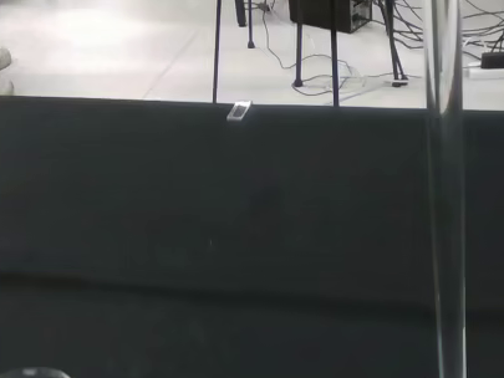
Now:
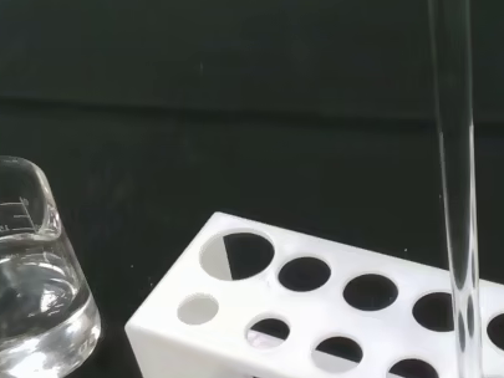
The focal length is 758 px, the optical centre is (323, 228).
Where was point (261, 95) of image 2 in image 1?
[265, 273]
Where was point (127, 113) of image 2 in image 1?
[143, 291]
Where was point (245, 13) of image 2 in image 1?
[252, 189]
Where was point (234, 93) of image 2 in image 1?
[241, 272]
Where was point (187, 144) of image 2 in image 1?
[197, 324]
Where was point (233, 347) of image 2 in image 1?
out of view
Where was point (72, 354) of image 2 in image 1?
out of view
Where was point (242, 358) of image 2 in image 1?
out of view
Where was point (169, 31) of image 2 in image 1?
[183, 207]
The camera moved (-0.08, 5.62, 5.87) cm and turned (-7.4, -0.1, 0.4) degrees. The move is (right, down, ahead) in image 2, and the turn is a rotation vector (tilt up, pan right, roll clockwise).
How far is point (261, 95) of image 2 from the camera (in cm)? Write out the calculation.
In image 1: (265, 273)
Lens distortion: small
With the camera's turn undone = (265, 273) rotated by (7.4, 0.1, -0.4) degrees = (266, 175)
Disparity in y = 175 − 95 = 80 px
Pixels from centre = 175 − 228 = -53 px
Depth = (focal length × move down − pixels from centre × move ahead) / disparity = (758 × 5.62 − (-53) × 5.87) / 80 = (4259.96 − (-311.11)) / 80 = 4571.07 / 80 = 57.1 cm
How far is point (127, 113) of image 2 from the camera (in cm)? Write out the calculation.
In image 1: (143, 291)
Lens distortion: small
With the camera's turn undone = (143, 291) rotated by (7.4, 0.1, -0.4) degrees = (145, 194)
Disparity in y = 194 − 113 = 81 px
Pixels from centre = 194 − 228 = -34 px
Depth = (focal length × move down − pixels from centre × move ahead) / disparity = (758 × 5.62 − (-34) × 5.87) / 81 = (4259.96 − (-199.58)) / 81 = 4459.54 / 81 = 55.1 cm
